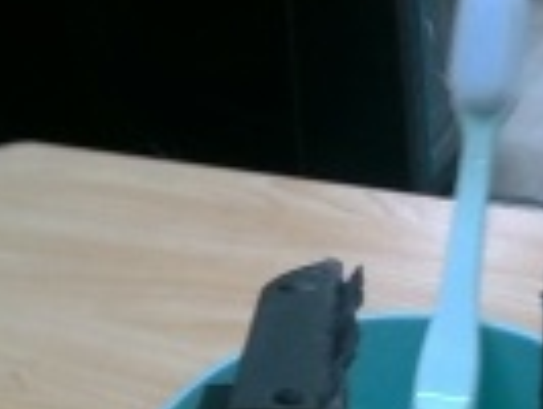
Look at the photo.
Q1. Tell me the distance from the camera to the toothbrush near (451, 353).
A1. about 16.1 centimetres

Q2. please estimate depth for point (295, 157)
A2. about 145.9 centimetres

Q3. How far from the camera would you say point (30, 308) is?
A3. about 40.1 centimetres

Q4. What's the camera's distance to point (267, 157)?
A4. about 149.4 centimetres

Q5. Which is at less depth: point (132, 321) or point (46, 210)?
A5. point (132, 321)

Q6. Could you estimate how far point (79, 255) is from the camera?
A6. about 43.8 centimetres

